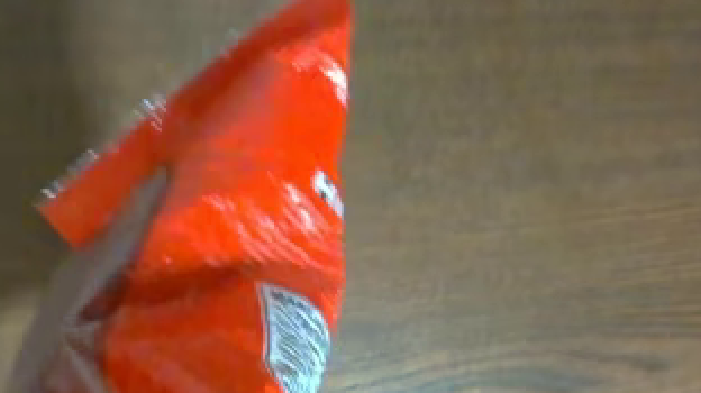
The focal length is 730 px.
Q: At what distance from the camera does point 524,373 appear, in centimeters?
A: 30.1 centimeters
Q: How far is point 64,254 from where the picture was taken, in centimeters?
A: 22.3 centimeters
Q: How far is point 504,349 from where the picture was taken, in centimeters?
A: 29.8 centimeters
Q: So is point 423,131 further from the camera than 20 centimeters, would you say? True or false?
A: true
